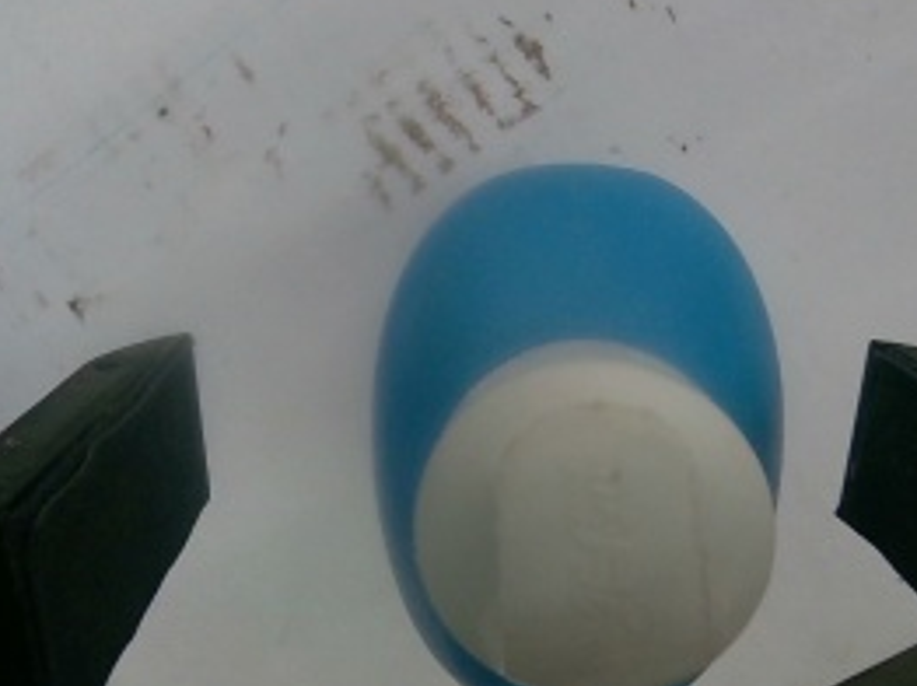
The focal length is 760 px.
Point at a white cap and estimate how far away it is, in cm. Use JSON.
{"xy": [596, 512], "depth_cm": 6.0}
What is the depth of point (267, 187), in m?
0.257
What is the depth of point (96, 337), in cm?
27.1
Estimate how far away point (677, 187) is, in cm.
24.4
